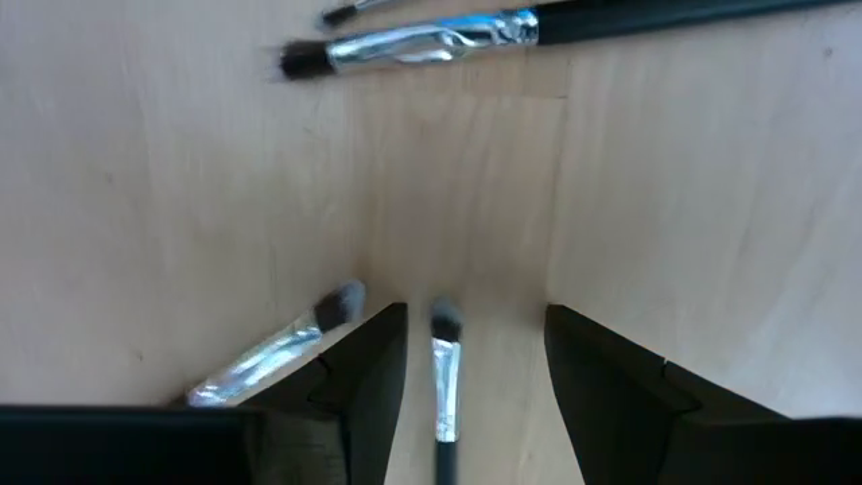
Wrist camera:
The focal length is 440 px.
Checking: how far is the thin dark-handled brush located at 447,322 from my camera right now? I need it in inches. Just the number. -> 4.3
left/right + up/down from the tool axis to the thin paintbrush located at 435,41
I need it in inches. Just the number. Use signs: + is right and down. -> -0.4, -2.5
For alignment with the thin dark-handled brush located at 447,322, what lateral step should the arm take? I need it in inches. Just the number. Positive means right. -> -0.3
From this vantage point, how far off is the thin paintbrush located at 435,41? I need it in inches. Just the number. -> 3.5
